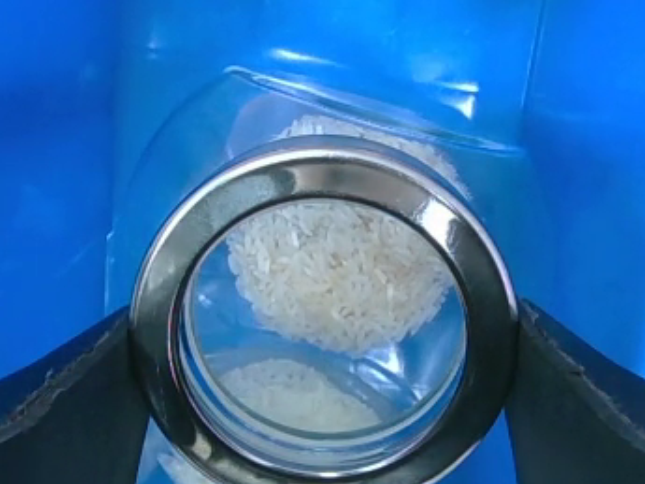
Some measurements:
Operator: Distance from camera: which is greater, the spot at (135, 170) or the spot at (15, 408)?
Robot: The spot at (135, 170) is farther.
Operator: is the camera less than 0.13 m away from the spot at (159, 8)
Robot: No
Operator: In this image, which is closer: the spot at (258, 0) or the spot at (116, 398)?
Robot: Going with the spot at (116, 398).
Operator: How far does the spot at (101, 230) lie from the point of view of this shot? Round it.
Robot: Around 0.23 m.
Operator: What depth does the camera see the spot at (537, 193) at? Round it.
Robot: 0.21 m.
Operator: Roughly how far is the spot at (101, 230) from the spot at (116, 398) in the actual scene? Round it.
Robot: Around 0.11 m.
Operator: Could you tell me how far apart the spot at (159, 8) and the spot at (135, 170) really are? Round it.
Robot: Estimated: 0.05 m.
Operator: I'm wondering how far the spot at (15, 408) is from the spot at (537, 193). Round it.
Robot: I'd say 0.16 m.
